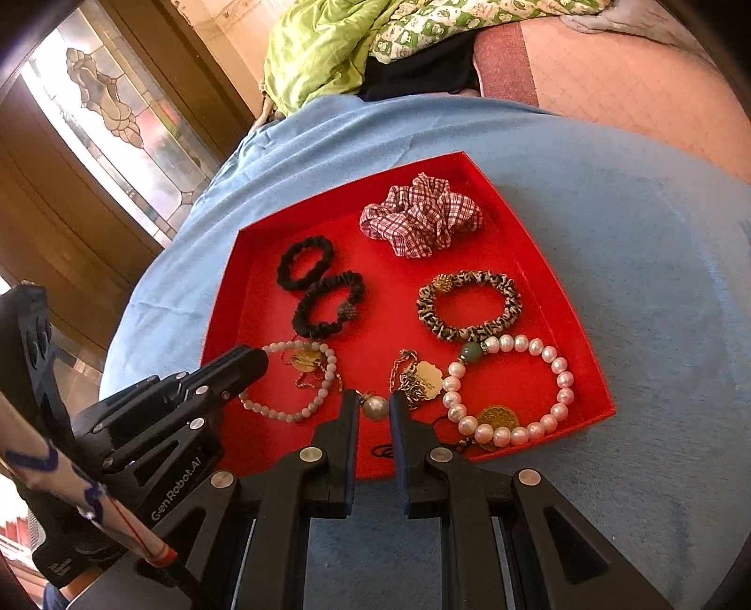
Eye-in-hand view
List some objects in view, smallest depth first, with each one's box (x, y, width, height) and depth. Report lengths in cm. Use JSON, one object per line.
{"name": "white pearl bracelet", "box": [442, 335, 133, 114], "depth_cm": 12.1}
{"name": "metal chain with pendant", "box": [390, 349, 52, 61], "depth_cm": 15.6}
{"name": "white pearl bracelet", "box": [239, 340, 98, 83], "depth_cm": 17.4}
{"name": "leopard print hair tie", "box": [416, 270, 106, 73], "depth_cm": 17.7}
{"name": "metal chain with pendant", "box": [280, 345, 63, 46], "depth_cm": 18.6}
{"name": "plaid scrunchie", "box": [359, 173, 124, 85], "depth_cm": 19.1}
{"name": "black hair tie", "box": [292, 270, 73, 70], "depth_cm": 19.2}
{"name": "black hair tie", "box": [277, 236, 57, 55], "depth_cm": 23.8}
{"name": "red tray", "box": [203, 152, 412, 326], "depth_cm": 24.2}

